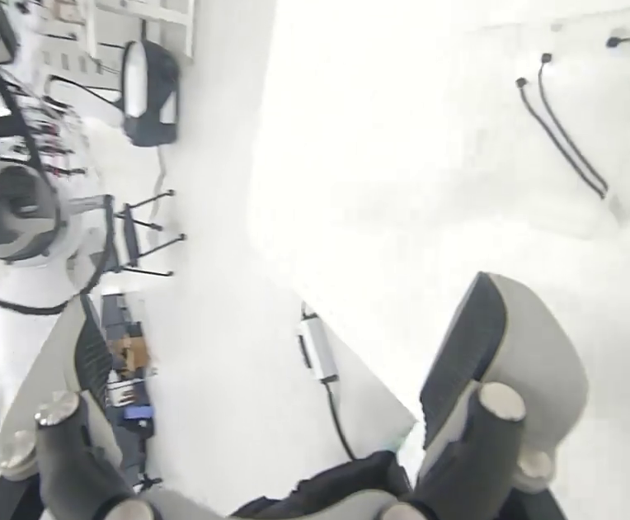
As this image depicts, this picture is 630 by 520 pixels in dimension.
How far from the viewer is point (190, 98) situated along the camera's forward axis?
2.444 m

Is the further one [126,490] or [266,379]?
[266,379]

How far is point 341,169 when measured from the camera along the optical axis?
1.166 ft

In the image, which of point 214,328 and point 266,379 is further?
point 214,328

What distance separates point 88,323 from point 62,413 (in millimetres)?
31

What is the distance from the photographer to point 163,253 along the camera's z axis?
3310 mm

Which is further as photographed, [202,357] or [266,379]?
[202,357]

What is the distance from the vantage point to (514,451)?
0.070 meters

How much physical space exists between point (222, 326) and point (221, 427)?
83.6 cm

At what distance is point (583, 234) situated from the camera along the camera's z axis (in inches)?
8.42

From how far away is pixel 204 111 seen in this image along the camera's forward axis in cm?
225.8

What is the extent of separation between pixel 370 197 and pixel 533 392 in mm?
263

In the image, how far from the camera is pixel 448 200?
0.272 meters

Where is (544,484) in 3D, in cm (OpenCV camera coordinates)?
(4.3, 4.3, 7.5)

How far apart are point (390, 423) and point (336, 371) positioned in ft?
0.946

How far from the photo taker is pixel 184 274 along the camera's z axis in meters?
2.907

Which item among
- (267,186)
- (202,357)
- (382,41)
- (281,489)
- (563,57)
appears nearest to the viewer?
(563,57)

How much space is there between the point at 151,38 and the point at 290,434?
3.058m

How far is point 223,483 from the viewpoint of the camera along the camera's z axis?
8.790 ft

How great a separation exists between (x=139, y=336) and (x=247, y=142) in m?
3.514

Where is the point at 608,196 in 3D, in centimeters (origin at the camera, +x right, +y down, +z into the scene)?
(14.3, -3.1, 20.5)

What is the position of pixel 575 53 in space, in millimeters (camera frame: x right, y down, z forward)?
(130, -105, 211)

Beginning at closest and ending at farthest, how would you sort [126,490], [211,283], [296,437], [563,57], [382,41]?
[126,490] → [563,57] → [382,41] → [296,437] → [211,283]
